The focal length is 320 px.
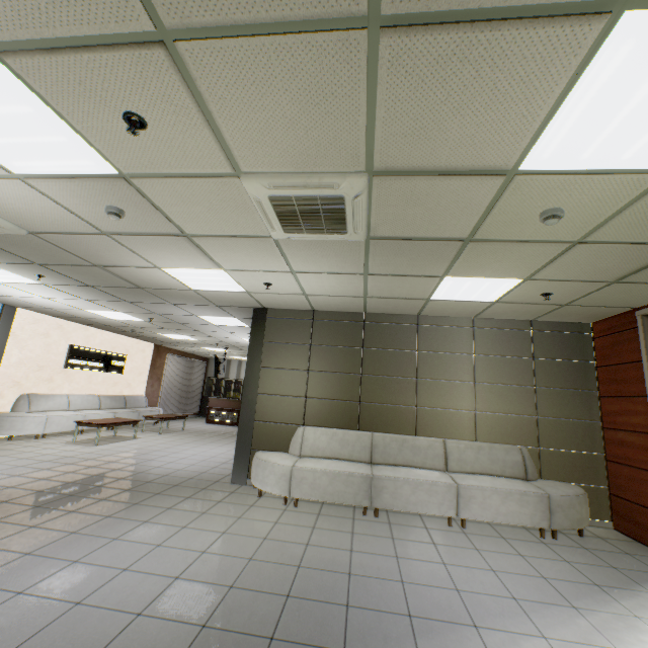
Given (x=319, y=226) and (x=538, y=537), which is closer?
(x=319, y=226)

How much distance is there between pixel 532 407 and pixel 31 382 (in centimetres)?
1211

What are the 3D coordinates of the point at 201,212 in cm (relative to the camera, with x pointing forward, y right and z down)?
(312, -117, -108)

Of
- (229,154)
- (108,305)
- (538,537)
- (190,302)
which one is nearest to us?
(229,154)

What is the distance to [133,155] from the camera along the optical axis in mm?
2410

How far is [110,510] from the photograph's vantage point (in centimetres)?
419

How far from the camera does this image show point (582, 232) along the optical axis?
295cm

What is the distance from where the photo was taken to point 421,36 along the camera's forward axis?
1.48 meters

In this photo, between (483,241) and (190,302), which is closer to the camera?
(483,241)

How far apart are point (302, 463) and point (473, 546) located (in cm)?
251

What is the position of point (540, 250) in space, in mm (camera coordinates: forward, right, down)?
(3336, 2226, -756)

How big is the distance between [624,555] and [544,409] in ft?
6.75

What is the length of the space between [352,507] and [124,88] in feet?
18.1

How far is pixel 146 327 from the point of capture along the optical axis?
10000 mm

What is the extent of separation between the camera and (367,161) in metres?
2.30

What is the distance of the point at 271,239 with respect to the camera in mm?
3564

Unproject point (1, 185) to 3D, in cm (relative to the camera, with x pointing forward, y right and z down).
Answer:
(295, -293, -126)

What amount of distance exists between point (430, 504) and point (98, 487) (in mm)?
5052

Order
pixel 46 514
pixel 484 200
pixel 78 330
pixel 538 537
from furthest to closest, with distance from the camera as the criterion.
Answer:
pixel 78 330
pixel 538 537
pixel 46 514
pixel 484 200

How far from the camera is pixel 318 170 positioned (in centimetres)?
241

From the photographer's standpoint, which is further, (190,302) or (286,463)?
(190,302)

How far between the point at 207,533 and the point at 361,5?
4.74 metres

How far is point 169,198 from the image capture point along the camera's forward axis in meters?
2.94
